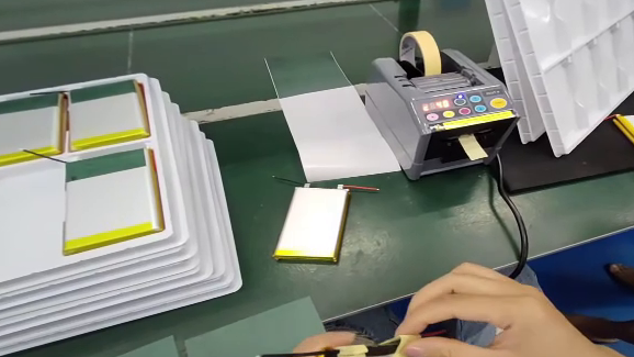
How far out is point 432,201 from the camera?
41.2 cm

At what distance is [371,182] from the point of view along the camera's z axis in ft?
1.445

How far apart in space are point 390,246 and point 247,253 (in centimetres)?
15.9

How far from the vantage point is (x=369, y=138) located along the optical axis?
1.605 feet

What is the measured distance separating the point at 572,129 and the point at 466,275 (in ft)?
1.192

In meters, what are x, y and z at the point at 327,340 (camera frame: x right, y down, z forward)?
(0.005, 0.114, 0.176)

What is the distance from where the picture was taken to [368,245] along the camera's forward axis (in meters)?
0.379

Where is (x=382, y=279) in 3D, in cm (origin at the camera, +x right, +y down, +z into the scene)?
(6.9, 14.2, 34.8)

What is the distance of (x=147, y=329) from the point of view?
1.195 ft

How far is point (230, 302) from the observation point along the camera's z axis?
0.364 metres

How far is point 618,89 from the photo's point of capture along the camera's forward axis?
456 millimetres

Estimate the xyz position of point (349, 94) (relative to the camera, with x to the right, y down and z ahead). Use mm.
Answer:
(56, -180, 582)

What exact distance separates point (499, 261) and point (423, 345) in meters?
0.216

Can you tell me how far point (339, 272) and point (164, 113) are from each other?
29.3 centimetres

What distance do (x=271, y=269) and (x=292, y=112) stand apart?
0.323 metres

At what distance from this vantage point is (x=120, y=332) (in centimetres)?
36.8

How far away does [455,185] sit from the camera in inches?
16.65

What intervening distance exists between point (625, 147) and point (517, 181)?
0.598 ft
